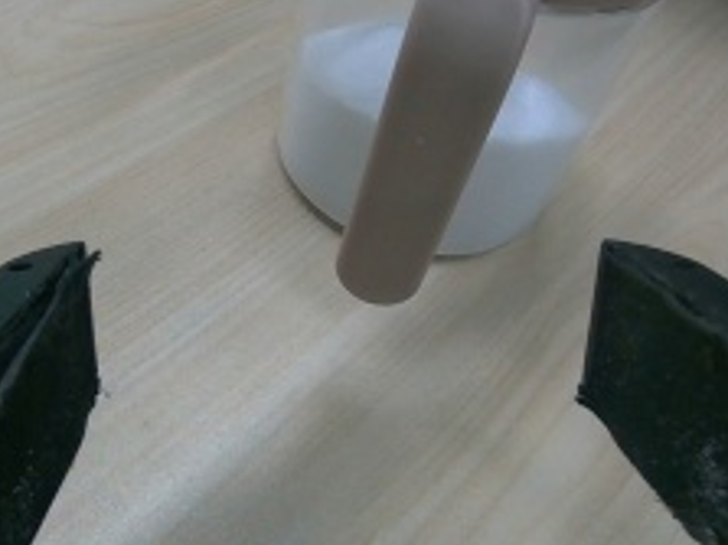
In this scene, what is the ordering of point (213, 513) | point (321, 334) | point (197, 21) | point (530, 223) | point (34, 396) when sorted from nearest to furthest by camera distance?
point (34, 396), point (213, 513), point (321, 334), point (530, 223), point (197, 21)

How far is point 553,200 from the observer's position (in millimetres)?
216

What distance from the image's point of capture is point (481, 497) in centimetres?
15.3

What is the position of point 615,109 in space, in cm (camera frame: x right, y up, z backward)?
(8.6, 5.7, -25.3)

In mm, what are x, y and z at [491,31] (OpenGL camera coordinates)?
(19, 37, -108)

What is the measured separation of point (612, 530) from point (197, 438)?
3.45 inches

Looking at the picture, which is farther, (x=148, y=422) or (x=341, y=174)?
(x=341, y=174)

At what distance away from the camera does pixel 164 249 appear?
0.568 feet

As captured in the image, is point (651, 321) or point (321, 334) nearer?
point (651, 321)

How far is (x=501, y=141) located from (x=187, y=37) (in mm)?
123

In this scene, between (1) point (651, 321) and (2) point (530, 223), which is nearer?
(1) point (651, 321)

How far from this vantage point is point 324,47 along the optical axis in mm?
162

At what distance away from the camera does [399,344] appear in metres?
0.172

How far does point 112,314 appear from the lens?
15.8cm

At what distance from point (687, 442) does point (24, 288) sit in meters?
0.077

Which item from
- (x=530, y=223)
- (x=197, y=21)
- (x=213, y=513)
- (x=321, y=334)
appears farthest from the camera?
(x=197, y=21)

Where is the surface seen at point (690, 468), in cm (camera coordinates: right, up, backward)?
(3.6, -2.2, -8.5)

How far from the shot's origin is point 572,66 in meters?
0.151

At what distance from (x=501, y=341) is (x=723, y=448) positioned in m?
0.100

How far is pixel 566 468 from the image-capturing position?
162mm

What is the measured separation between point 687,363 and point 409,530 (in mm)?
78

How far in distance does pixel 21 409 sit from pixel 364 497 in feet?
0.291

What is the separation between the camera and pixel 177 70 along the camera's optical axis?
21.7 cm
